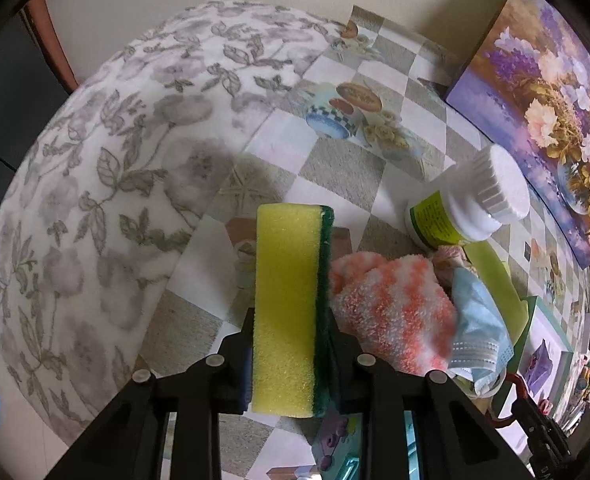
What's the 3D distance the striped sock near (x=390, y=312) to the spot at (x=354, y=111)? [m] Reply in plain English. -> Roughly 0.199 m in a straight line.
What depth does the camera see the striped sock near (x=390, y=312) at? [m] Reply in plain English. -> Maybe 0.118 m.
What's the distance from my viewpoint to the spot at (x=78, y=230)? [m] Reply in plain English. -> Its depth is about 0.151 m.
